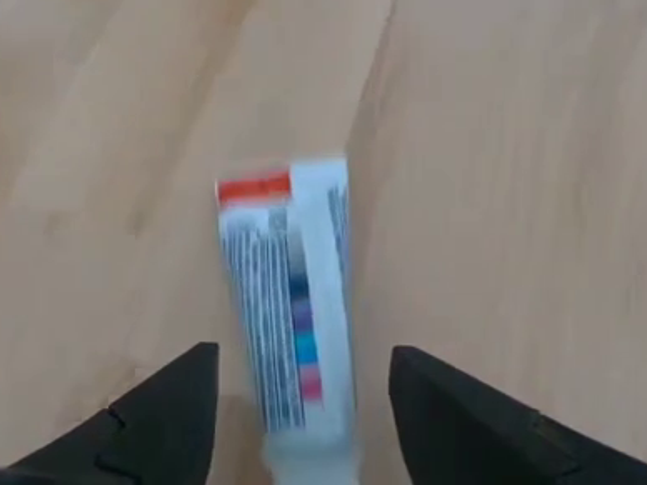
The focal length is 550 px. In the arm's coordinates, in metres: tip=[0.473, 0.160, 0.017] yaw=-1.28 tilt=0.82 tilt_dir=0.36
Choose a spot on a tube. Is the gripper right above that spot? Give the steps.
Tube: at (294, 302)
Spot straight below the gripper: (316, 373)
Offset right in the picture ≈ -0.004 m
Offset up in the picture ≈ 0.017 m
Picture right, in the arm's axes = (cos(yaw), sin(yaw)) = (cos(-1.28), sin(-1.28)) = (0.287, -0.958)
Picture up, in the arm's axes = (-sin(yaw), cos(yaw)) = (0.958, 0.287)
Move = offset right × picture right + offset up × picture up = -0.004 × (0.287, -0.958) + 0.017 × (0.958, 0.287) = (0.015, 0.009) m
Target = tip + move = (0.473, 0.160) + (0.015, 0.009) = (0.488, 0.169) m
Length of the move = √(0.015² + 0.009²) = 0.017 m
Lined up (within 0.02 m)? 0.017 < 0.02, so yes
